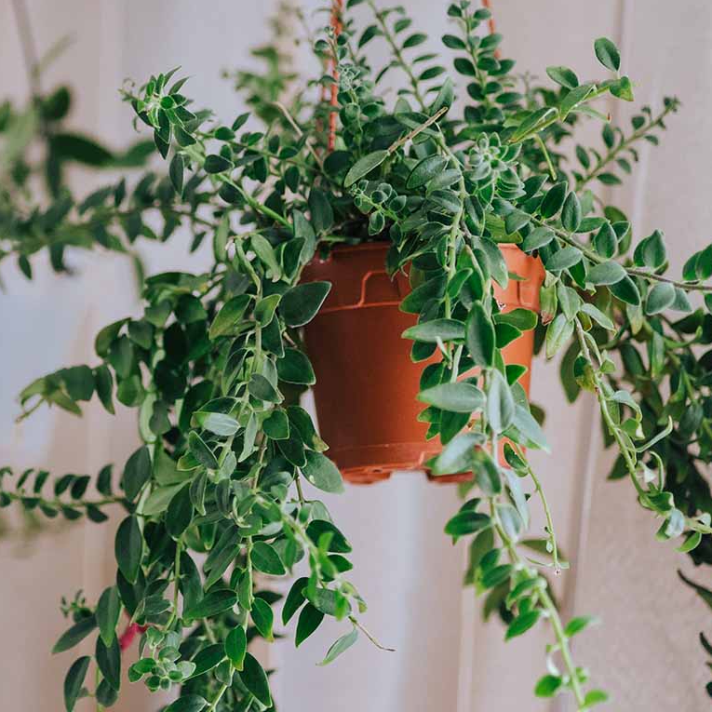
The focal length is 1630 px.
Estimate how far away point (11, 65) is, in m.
1.685
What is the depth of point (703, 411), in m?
0.876
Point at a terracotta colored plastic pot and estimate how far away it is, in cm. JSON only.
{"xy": [382, 361], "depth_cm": 85.1}
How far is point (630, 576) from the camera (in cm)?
99.1
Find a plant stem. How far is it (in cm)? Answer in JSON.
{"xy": [623, 147], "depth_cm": 93.6}
